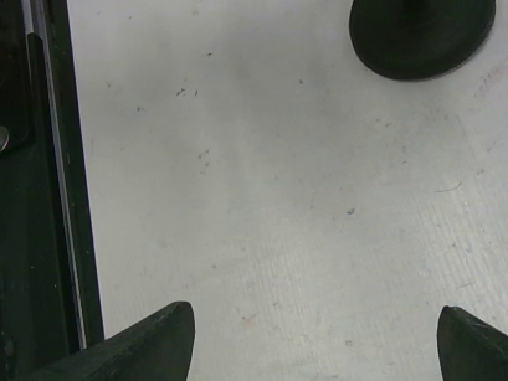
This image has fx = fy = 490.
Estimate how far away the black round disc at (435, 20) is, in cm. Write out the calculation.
Real size ≈ 10.8 cm
Edges: (349, 20), (492, 20)
Size in pixels = 492 - 349 = 143 px
Depth = focal length * real size / size in pixels = 490 * 10.8 / 143 = 37.0 cm
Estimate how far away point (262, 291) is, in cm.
36.0
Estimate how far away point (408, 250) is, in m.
0.34
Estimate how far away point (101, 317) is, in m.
0.40
